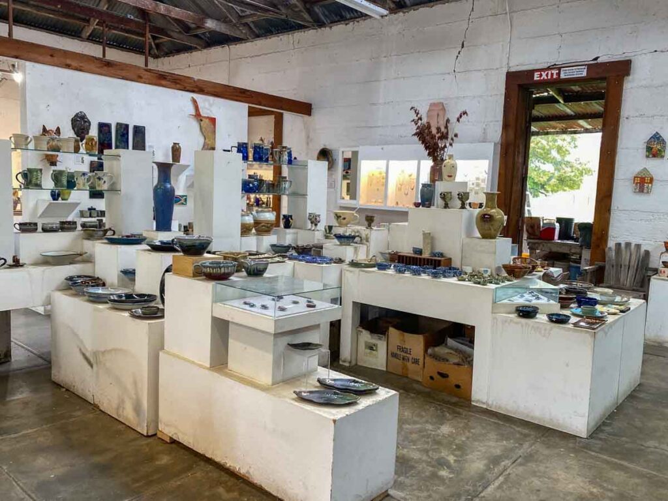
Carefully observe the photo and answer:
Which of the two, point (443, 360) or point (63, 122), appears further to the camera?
point (63, 122)

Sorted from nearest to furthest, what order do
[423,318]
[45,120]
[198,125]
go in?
[423,318] → [45,120] → [198,125]

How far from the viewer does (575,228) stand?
30.5ft

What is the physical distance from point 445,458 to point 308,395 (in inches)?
38.7

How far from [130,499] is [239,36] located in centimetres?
792

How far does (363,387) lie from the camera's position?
2.47m

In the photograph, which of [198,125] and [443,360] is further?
[198,125]

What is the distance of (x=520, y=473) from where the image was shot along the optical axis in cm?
275

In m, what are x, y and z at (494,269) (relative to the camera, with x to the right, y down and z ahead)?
(1.23, 0.14, 4.18)

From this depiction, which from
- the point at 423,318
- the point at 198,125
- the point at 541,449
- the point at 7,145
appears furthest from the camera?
the point at 198,125

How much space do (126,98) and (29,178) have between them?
2961 millimetres

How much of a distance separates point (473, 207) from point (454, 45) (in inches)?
122

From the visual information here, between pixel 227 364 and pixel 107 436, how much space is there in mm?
862

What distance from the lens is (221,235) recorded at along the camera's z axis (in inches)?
169

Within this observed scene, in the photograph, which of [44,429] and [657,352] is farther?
[657,352]

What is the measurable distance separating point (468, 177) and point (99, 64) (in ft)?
14.7

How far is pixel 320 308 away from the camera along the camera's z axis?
2.65 metres

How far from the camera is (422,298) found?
154 inches

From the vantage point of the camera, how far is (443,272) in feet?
12.9

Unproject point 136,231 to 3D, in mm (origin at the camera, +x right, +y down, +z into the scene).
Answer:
(-1595, -155, 4402)

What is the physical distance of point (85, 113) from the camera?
6262mm

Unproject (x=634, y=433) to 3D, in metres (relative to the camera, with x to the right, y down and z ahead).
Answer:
(1.78, 1.09, 3.24)

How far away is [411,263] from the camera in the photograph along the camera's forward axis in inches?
178
